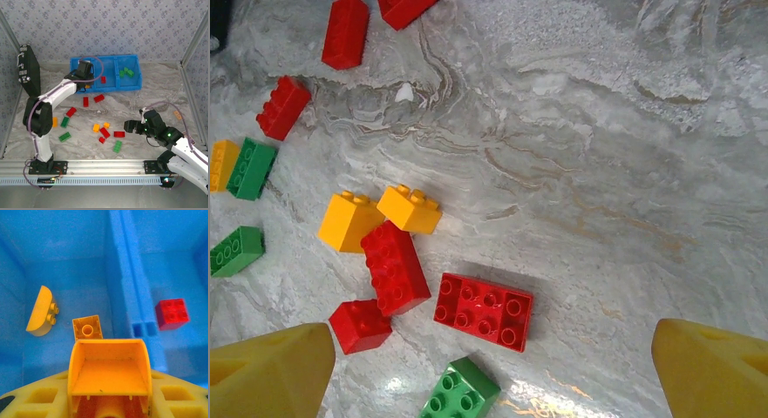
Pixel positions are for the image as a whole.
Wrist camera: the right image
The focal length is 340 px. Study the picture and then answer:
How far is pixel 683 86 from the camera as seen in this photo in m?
0.187

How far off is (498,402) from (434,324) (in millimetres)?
66

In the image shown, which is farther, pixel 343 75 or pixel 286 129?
pixel 286 129

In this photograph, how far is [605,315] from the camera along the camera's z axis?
187mm

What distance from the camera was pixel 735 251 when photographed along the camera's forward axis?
0.163m

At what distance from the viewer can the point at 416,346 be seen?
24.5cm

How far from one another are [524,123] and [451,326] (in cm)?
14.3

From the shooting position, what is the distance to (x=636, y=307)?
0.180 meters

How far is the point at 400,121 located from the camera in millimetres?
292

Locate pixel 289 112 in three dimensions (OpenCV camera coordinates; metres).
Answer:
(-0.217, -0.105, 0.365)

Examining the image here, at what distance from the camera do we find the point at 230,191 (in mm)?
372

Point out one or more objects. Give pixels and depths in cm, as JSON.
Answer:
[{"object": "longer red brick", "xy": [394, 266], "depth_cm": 24.0}, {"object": "green brick", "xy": [460, 391], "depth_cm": 20.0}, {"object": "red eight-stud brick", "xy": [483, 311], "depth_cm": 20.4}, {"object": "small red brick", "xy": [361, 325], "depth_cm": 23.9}]

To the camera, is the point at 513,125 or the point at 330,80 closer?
the point at 513,125

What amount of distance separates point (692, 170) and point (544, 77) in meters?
0.111

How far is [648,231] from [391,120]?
22.6 centimetres

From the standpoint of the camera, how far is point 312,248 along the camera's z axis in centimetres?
32.2

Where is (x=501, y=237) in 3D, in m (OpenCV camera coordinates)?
(0.008, 0.019, 0.226)

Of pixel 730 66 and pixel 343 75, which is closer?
pixel 730 66
